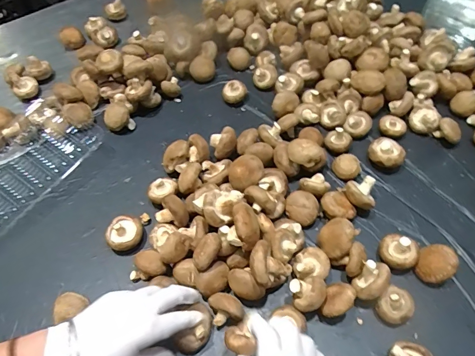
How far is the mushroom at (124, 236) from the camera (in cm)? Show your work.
Opposite edges: (105, 233), (143, 233)
Actual size ~ 4.9 cm
Apparent size = 143 - 105 = 38 px
Focal length ~ 360 px
Depth = focal length * actual size / apparent size = 360 * 4.9 / 38 = 46.4 cm
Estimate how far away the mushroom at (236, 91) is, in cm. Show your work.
Opposite edges: (221, 92), (247, 92)
Actual size ~ 4.5 cm
Apparent size = 247 - 221 = 26 px
Depth = focal length * actual size / apparent size = 360 * 4.5 / 26 = 62.3 cm
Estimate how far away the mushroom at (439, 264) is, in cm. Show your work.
Opposite edges: (415, 265), (459, 265)
Actual size ~ 5.2 cm
Apparent size = 459 - 415 = 44 px
Depth = focal length * actual size / apparent size = 360 * 5.2 / 44 = 42.5 cm
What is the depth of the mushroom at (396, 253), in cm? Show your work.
Opposite edges: (378, 251), (418, 251)
Actual size ~ 5.0 cm
Apparent size = 418 - 378 = 40 px
Depth = focal length * actual size / apparent size = 360 * 5.0 / 40 = 45.0 cm
